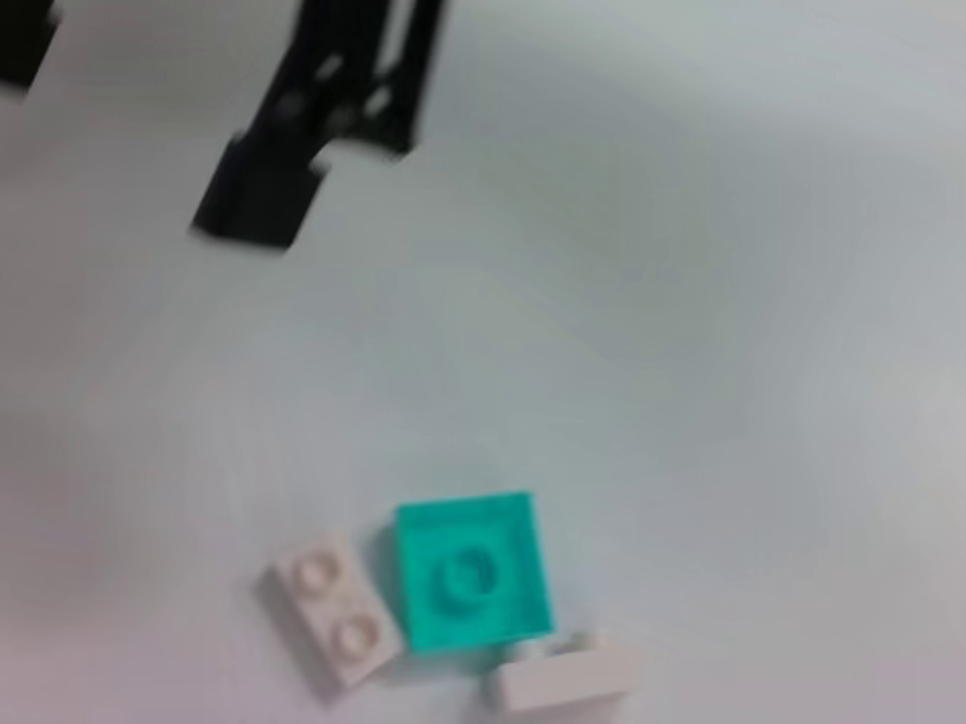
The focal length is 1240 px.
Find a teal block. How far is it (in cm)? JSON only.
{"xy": [468, 572], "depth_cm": 27.6}
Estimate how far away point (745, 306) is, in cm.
32.3
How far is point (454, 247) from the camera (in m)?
0.315
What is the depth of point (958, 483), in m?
0.313
